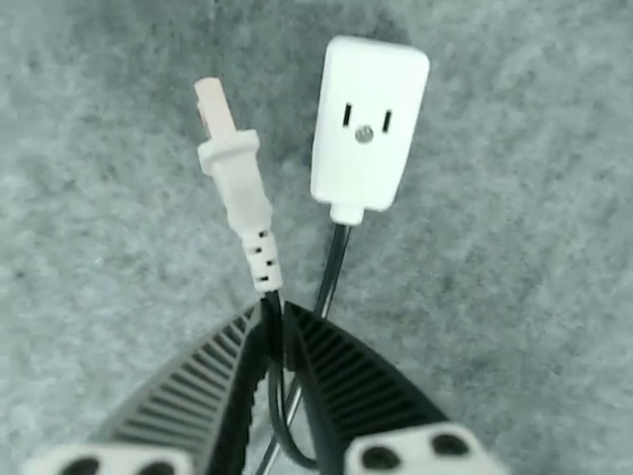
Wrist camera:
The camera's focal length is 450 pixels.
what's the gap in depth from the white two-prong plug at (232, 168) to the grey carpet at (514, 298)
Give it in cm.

7.0 centimetres

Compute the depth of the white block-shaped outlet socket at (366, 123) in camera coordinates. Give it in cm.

13.6 centimetres

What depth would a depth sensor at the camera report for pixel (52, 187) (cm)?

16.5 centimetres

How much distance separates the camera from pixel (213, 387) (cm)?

9.2 centimetres

